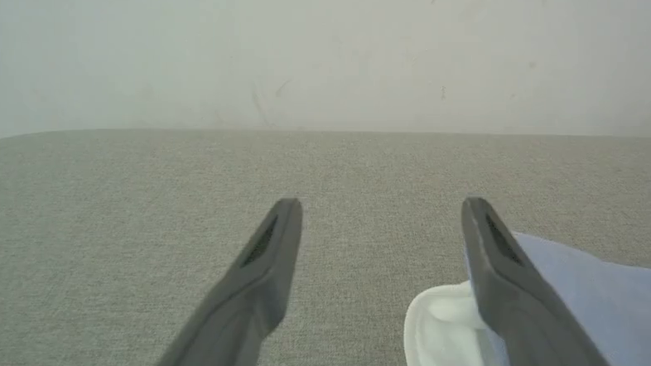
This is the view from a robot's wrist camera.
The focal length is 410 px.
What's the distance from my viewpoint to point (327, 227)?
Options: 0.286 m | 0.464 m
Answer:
0.286 m
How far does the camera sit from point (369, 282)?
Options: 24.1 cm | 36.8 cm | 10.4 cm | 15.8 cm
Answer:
24.1 cm
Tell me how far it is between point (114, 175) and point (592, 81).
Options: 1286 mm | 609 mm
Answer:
609 mm
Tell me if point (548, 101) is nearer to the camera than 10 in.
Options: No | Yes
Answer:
No
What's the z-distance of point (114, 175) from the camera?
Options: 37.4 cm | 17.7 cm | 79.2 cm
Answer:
37.4 cm
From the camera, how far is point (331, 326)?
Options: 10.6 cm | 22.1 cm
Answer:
22.1 cm
